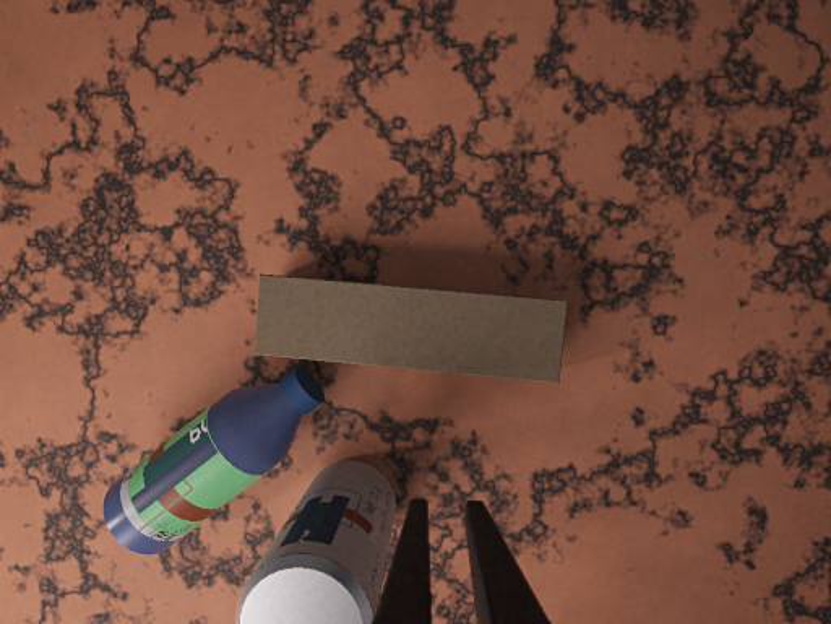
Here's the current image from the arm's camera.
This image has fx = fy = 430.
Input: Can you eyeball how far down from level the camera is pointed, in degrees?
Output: 86
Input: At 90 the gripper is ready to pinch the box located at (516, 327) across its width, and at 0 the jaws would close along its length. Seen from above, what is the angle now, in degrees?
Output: 4
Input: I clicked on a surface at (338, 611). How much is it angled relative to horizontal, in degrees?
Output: 0
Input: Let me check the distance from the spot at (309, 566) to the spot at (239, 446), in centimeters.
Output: 9.4
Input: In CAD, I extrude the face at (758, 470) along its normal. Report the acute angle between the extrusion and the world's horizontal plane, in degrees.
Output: 90
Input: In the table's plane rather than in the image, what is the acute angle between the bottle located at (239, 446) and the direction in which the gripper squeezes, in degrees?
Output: 39
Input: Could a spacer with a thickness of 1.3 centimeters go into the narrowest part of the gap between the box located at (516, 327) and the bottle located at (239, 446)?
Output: no
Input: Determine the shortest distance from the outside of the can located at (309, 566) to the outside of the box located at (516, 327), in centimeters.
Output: 7.7
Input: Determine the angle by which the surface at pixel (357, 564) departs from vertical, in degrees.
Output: 0
